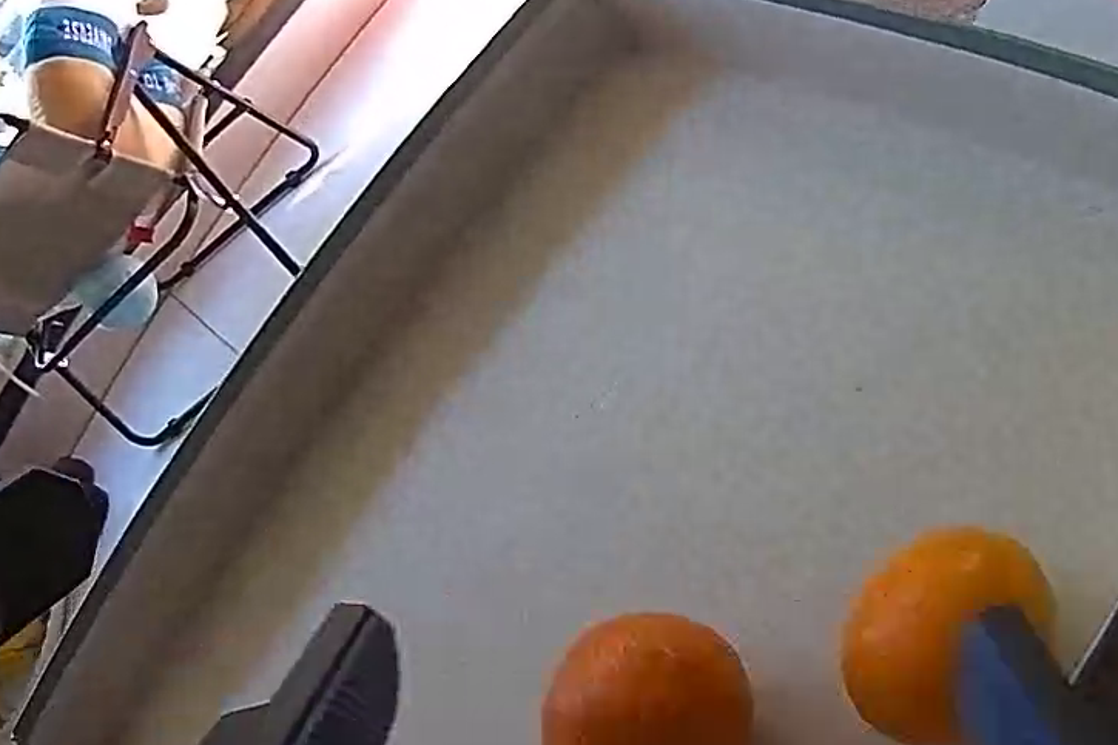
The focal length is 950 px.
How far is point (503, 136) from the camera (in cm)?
26.1
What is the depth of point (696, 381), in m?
0.208
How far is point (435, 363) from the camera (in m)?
0.247
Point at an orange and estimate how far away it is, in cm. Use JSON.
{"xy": [909, 619], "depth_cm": 13.4}
